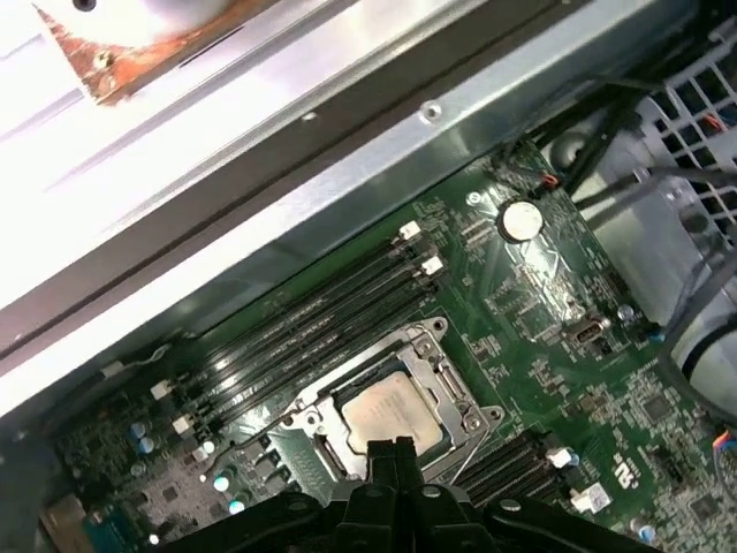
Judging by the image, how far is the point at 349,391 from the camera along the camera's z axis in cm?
23.8

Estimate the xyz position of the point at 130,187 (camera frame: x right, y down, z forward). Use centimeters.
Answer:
(-13.9, -5.6, 26.8)

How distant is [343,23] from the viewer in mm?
269

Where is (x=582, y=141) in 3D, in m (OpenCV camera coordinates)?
(0.122, -0.079, 0.257)

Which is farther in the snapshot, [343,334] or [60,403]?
[343,334]

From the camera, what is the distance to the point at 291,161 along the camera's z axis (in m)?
0.092

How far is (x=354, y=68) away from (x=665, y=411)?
0.848 feet

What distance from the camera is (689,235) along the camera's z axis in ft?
0.839

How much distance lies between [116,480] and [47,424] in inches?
2.39

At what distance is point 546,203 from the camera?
9.57 inches

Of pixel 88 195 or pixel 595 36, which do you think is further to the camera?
pixel 88 195

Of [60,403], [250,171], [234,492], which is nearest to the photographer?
[250,171]

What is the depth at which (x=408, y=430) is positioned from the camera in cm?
23.3

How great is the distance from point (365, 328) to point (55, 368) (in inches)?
6.31

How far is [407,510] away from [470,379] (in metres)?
0.137

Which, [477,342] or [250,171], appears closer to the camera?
[250,171]

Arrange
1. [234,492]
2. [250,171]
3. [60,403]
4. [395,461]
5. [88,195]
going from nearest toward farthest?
[250,171] → [395,461] → [60,403] → [234,492] → [88,195]

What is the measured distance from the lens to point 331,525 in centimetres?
10.4

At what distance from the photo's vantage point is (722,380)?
10.00 inches

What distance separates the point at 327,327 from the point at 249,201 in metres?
0.153

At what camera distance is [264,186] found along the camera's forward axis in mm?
93

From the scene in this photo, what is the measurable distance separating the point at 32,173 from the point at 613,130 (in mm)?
333

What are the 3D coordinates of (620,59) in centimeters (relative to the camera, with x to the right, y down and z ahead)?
(12.7, -11.1, 22.6)
